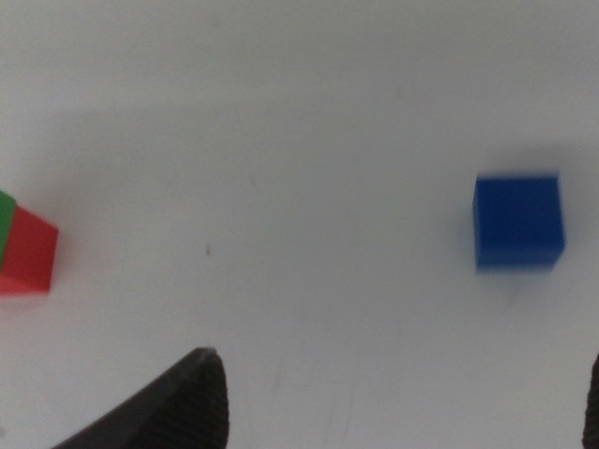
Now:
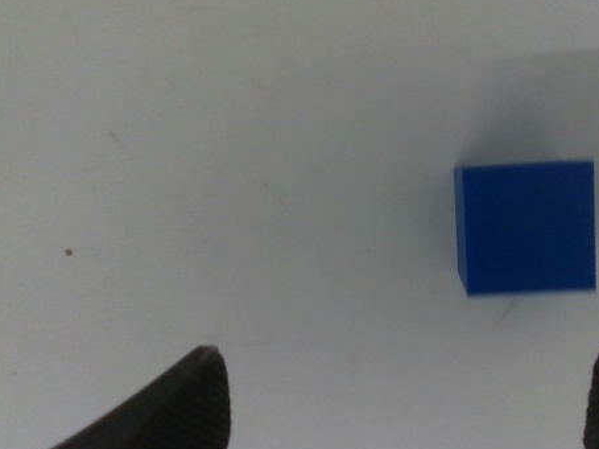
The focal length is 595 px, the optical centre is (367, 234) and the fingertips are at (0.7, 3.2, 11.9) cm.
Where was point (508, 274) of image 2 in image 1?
[507, 242]
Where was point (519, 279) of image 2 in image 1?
[514, 246]
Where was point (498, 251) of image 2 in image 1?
[500, 228]
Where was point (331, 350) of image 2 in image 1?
[384, 326]
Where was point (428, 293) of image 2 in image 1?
[455, 288]
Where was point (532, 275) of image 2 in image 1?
[523, 243]
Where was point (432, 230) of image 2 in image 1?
[459, 245]
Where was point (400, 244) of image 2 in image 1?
[436, 253]
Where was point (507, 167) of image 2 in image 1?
[504, 179]
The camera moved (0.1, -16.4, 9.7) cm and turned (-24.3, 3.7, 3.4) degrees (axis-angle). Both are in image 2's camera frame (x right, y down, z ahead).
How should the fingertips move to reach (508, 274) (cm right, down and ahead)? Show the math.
Same point in image 1: (507, 242)
Lens distortion: small
With the camera's turn undone = (507, 242) rotated by (24.3, -3.7, -3.4) degrees = (470, -32)
Shift in y = -32 − 274 = -306 px
Pixels from centre = -32 − 234 = -266 px
Depth = (focal length × move down − pixels from centre × move ahead) ÷ shift = (595 × (-16.4) − (-266) × 9.7) ÷ (-306) = (-9758 − (-2580.2)) ÷ (-306) = -7177.8 ÷ (-306) = 23.5 cm
Right of the camera = (x − centre x) × depth ÷ focal length = (508 − 367) × 23.5 ÷ 595 = 5.6 cm
Down from the camera = (y − centre y) × depth ÷ focal length = (274 − 234) × 23.5 ÷ 595 = 1.6 cm
From the fingertips = (right, down, depth) − fingertips = (5.6, 1.6, 23.5) − (0.7, 3.2, 11.9) = (4.9, -1.6, 11.6) cm
Between the fingers? no
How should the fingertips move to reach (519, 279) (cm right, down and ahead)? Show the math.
Same point in image 1: (514, 246)
Lens distortion: small
With the camera's turn undone = (514, 246) rotated by (24.3, -3.7, -3.4) degrees = (477, -27)
Shift in y = -27 − 279 = -306 px
Pixels from centre = -27 − 234 = -261 px
Depth = (focal length × move down − pixels from centre × move ahead) ÷ shift = (595 × (-16.4) − (-261) × 9.7) ÷ (-306) = (-9758 − (-2531.7)) ÷ (-306) = -7226.3 ÷ (-306) = 23.6 cm
Right of the camera = (x − centre x) × depth ÷ focal length = (519 − 367) × 23.6 ÷ 595 = 6.0 cm
Down from the camera = (y − centre y) × depth ÷ focal length = (279 − 234) × 23.6 ÷ 595 = 1.8 cm
From the fingertips = (right, down, depth) − fingertips = (6.0, 1.8, 23.6) − (0.7, 3.2, 11.9) = (5.3, -1.4, 11.7) cm
Between the fingers? no
